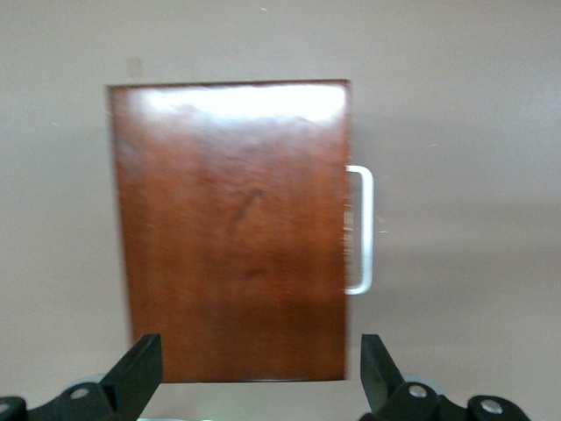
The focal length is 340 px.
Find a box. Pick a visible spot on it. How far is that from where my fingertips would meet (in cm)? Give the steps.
Where the fingertips would meet: at (261, 342), depth ~ 16.4 cm
Box: at (233, 233), depth ~ 37.7 cm
Forward = object depth - fingertip depth = 37.7 - 16.4 = 21.3 cm
Right of the fingertips ~ -4.5 cm
Down from the fingertips ~ -4.1 cm
Distance = sqrt(forward**2 + right**2 + down**2) = sqrt(21.3**2 + (-4.5)**2 + (-4.1)**2) = 22.2 cm
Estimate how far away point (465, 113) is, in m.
0.556
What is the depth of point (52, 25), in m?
0.542
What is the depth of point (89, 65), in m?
0.550
